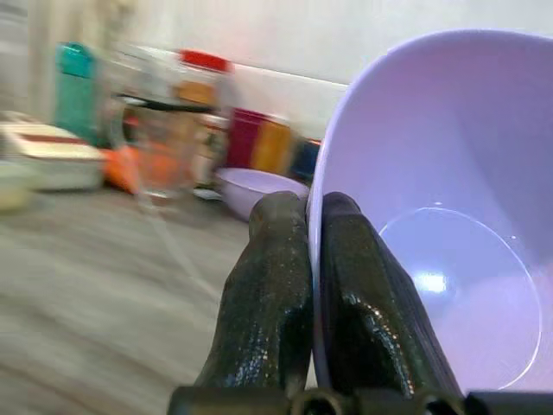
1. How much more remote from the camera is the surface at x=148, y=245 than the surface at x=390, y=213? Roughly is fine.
Approximately 311 millimeters
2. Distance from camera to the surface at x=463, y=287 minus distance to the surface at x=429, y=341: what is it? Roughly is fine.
Approximately 72 millimeters
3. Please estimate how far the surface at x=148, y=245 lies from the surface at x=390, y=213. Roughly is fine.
Approximately 375 millimeters
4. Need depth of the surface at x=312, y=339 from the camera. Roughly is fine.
Approximately 63 millimeters
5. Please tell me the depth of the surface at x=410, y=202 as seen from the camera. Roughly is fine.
Approximately 135 millimeters
